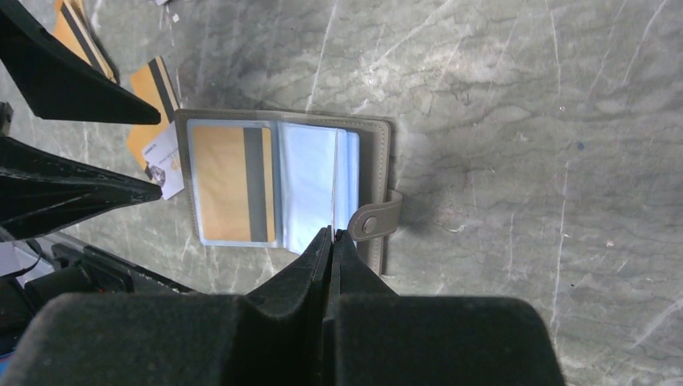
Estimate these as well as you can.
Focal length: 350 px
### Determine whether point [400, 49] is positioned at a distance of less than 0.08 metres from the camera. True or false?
False

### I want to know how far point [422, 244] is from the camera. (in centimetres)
It's about 21.4 centimetres away.

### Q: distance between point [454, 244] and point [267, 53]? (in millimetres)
That's roughly 173 millimetres.

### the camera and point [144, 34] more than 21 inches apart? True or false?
False

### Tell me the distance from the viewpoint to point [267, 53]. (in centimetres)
About 23.5 centimetres.

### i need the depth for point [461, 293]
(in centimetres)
It's about 20.9 centimetres away.

